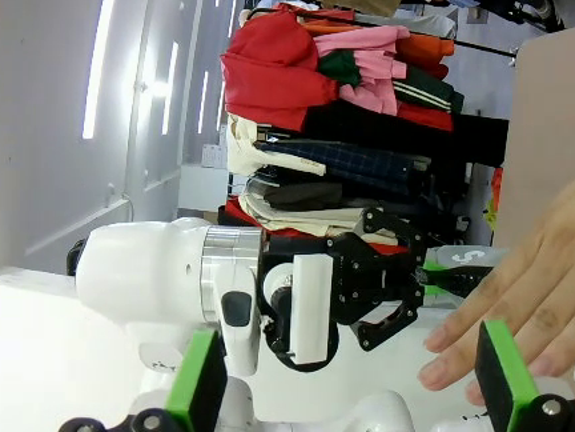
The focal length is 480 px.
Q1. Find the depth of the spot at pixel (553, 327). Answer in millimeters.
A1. 221 mm.

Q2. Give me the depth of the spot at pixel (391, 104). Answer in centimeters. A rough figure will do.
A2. 178 cm.

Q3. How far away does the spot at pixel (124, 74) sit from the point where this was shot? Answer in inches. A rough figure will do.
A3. 140 in.

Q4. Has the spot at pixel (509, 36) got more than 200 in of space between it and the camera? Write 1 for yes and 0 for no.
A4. 0

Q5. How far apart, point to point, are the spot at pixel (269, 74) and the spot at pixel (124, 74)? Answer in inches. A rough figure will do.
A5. 87 in.

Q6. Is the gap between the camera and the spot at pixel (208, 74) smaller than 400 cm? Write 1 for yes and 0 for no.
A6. 0

